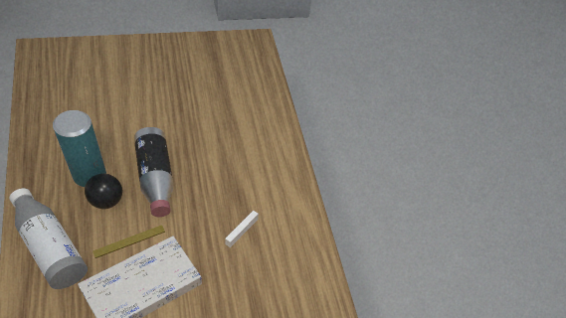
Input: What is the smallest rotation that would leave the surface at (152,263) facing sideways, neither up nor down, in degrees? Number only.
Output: 90
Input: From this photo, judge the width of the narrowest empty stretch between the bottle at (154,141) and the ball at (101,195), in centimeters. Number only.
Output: 2.7
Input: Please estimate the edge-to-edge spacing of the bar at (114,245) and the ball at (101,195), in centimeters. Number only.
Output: 5.7
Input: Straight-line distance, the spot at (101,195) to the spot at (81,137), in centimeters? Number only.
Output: 9.4
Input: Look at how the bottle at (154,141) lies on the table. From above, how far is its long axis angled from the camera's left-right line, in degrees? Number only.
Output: 76
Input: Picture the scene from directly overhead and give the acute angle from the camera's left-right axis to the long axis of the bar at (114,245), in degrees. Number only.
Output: 28
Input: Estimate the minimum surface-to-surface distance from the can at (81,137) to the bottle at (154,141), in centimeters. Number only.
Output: 5.2
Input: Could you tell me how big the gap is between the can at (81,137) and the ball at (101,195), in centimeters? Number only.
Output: 0.6
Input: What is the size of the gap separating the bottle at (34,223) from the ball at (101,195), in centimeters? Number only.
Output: 5.1
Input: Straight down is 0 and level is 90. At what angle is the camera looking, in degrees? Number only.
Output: 39
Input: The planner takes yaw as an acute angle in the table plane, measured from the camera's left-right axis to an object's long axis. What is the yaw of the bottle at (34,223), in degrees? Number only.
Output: 54
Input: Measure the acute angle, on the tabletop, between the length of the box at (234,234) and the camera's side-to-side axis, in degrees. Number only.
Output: 53
